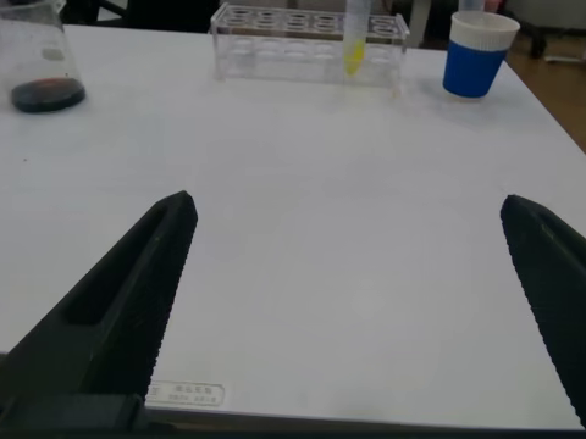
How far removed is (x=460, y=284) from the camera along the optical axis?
279mm

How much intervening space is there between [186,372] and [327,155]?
24.7cm

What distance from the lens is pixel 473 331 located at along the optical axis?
251 mm

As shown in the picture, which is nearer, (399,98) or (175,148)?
(175,148)

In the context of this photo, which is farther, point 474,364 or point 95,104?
point 95,104

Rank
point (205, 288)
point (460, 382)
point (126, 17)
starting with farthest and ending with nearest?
point (126, 17) > point (205, 288) > point (460, 382)

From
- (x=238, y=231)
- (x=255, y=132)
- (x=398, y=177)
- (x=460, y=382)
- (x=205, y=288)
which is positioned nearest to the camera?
(x=460, y=382)

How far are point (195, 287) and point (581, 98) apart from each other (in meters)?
2.699

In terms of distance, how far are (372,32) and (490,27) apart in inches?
5.68

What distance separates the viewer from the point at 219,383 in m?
0.226

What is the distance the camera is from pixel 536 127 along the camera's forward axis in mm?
448

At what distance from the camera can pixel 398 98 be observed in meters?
0.495

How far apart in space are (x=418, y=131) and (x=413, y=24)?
1453 mm

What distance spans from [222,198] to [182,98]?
0.647ft

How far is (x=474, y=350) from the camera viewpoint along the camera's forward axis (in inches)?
9.47

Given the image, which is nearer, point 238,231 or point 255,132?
point 238,231

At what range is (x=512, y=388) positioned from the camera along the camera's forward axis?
0.730ft

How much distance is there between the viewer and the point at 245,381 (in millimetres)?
227

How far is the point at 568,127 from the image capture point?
1.932 metres

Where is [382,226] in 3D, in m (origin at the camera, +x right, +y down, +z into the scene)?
(0.075, 0.006, 0.324)

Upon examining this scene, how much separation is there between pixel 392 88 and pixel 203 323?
15.70 inches

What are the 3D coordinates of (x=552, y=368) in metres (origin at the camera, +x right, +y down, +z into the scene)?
(0.160, 0.092, 0.231)

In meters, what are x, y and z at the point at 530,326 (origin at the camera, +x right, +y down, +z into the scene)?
(0.160, 0.072, 0.253)
